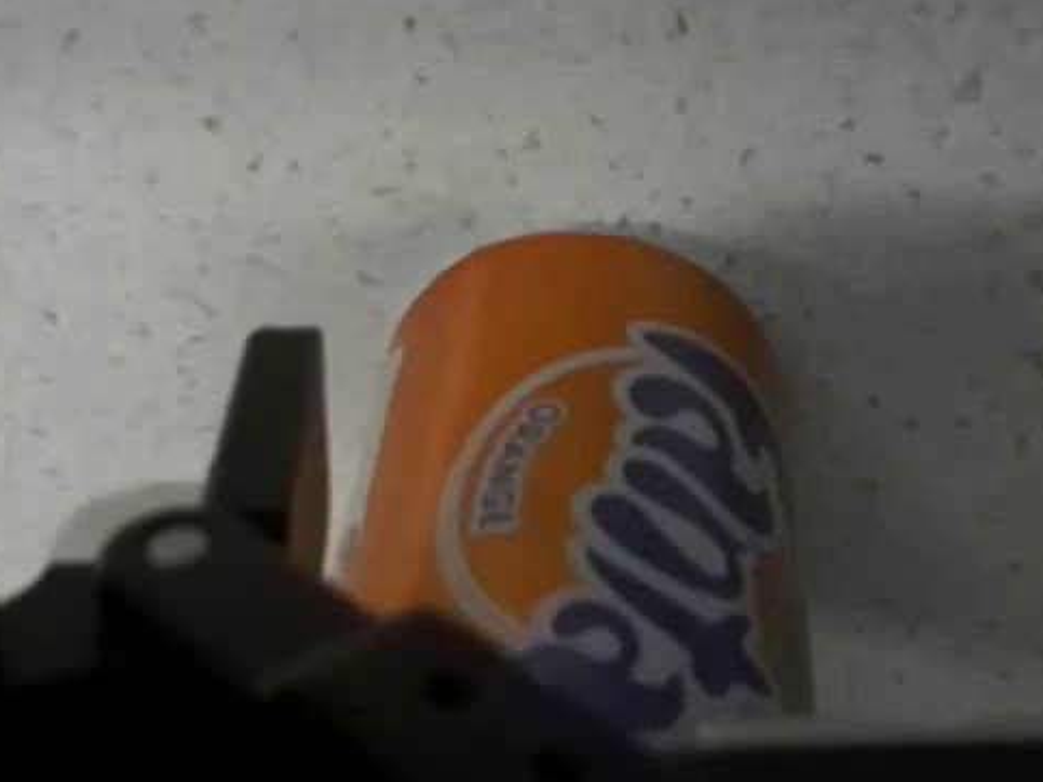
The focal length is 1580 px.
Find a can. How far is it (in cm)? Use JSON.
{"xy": [575, 506], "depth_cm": 16.3}
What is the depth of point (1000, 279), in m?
0.206
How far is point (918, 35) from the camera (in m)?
0.190
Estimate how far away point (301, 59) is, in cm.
20.3
